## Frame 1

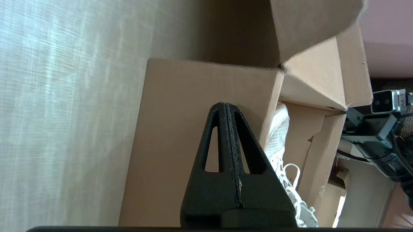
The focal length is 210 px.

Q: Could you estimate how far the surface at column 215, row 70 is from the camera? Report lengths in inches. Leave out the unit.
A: 6.3
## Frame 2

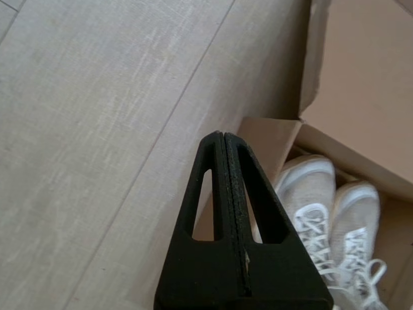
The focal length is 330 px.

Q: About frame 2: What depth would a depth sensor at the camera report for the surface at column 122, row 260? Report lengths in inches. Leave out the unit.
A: 15.7
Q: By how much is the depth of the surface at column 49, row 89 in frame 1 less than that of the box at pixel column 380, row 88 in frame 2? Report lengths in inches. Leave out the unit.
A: 10.9
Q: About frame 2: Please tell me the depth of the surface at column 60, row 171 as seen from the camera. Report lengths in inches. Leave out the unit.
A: 14.4
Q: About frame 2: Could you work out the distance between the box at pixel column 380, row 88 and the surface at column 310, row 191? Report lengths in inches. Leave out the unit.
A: 6.2
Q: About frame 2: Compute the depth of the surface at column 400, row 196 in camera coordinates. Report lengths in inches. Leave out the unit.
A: 19.1
